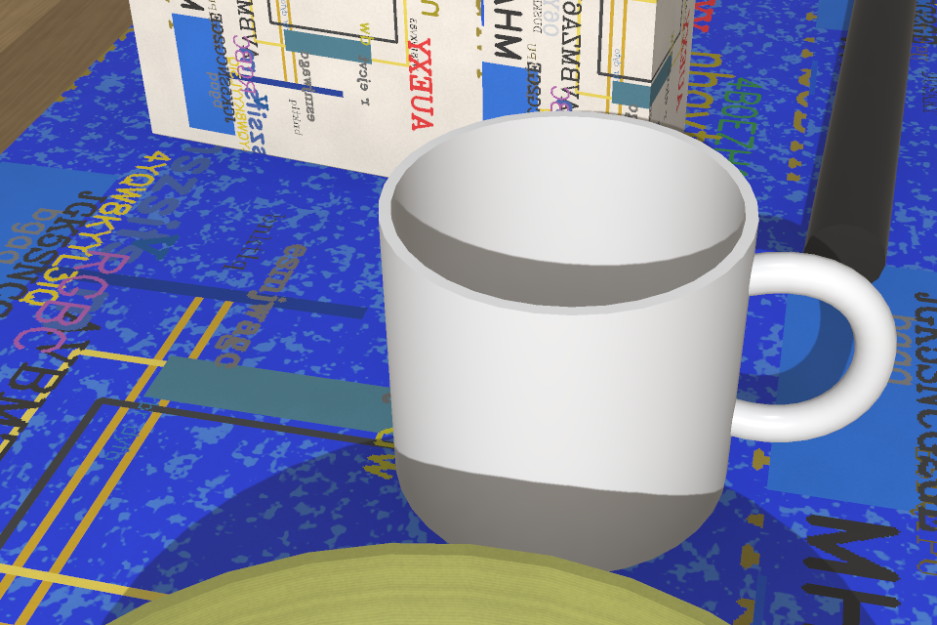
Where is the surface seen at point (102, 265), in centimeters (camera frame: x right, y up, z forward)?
(-12.1, 1.6, 45.5)

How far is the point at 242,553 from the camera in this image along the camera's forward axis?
0.35 meters

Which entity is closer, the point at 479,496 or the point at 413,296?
the point at 413,296

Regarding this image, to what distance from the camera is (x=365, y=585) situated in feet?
0.89

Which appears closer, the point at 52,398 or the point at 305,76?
the point at 52,398

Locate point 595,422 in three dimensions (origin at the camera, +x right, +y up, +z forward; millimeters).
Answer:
(29, -25, 312)

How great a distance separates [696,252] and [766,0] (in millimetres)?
285

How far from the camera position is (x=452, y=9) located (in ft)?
1.46

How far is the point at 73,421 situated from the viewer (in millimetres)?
392

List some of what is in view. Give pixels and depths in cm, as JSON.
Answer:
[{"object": "mug", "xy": [592, 385], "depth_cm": 30.6}]

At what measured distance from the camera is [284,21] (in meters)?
0.47

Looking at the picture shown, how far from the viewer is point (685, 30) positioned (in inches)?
18.55

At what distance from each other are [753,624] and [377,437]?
11.6 cm

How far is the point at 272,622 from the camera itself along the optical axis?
0.27 m

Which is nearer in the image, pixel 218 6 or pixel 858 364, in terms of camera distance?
pixel 858 364

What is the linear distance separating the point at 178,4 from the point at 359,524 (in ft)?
0.72

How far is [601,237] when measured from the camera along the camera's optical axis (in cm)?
38.4

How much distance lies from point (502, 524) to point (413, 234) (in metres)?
0.08
